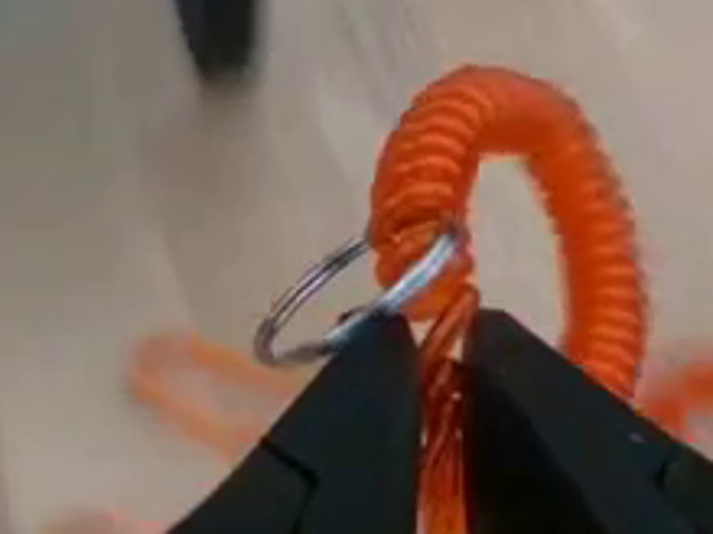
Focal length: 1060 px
Query: What's the range from the camera to the coil @ column 421, row 307 (mm)?
Result: 108 mm
